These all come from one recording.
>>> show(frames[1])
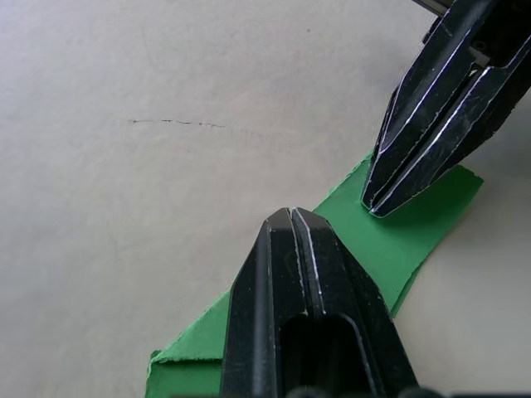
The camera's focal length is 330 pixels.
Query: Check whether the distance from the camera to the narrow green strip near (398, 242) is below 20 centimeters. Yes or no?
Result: Yes.
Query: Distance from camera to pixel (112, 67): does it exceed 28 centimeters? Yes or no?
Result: No.
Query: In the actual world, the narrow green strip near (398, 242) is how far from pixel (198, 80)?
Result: Just about 9.2 centimeters.
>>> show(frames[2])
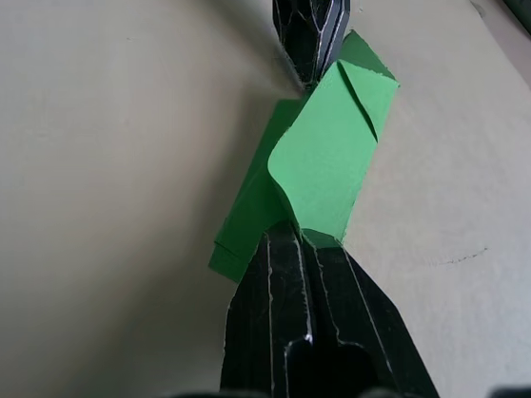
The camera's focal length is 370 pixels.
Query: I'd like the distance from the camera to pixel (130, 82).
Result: 11.1 centimeters from the camera.
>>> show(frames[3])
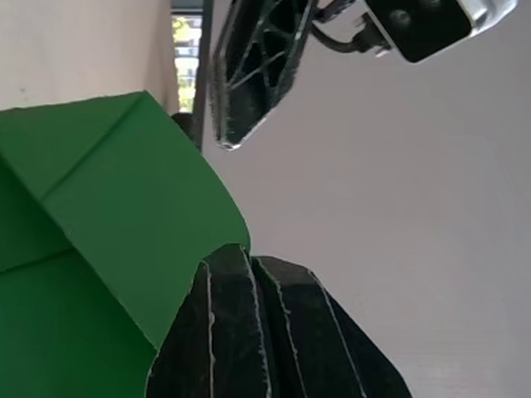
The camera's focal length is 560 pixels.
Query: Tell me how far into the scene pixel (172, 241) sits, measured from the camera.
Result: About 12.8 centimeters.
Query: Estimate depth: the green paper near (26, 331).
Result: Its depth is about 13.0 centimeters.
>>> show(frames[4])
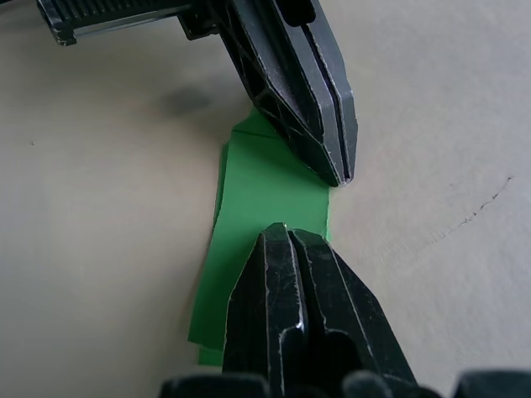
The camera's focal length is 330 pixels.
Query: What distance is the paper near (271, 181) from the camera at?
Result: About 11.7 centimeters.
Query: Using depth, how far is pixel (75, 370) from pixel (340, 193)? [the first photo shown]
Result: About 9.0 centimeters, straight-line.
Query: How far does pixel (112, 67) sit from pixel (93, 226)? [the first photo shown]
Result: approx 6.3 centimeters
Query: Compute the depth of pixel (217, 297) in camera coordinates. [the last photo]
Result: That's 9.9 centimeters.
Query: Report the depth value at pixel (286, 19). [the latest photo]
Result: Looks like 10.0 centimeters.
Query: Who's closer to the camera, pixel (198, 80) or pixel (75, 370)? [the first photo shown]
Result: pixel (75, 370)
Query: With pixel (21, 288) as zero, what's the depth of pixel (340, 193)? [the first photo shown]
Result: Around 3.1 centimeters deeper.
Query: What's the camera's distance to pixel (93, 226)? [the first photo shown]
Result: 9.2 centimeters.
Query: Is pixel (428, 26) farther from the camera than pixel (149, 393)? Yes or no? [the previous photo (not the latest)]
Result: Yes.
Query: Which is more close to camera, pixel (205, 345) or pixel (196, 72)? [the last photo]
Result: Closer: pixel (205, 345)
